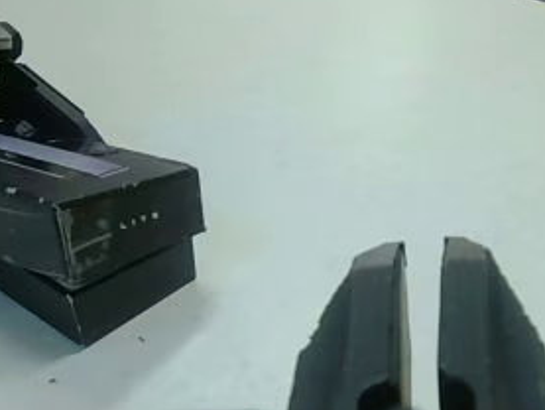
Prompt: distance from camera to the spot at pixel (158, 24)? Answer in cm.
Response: 49.3

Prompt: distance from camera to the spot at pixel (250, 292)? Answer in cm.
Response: 23.4

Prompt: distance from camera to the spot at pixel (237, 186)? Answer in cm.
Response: 29.9

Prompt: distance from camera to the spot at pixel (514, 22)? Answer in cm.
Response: 58.2

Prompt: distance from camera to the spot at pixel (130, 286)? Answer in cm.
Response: 22.1

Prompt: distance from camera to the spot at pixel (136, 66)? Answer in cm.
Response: 42.1

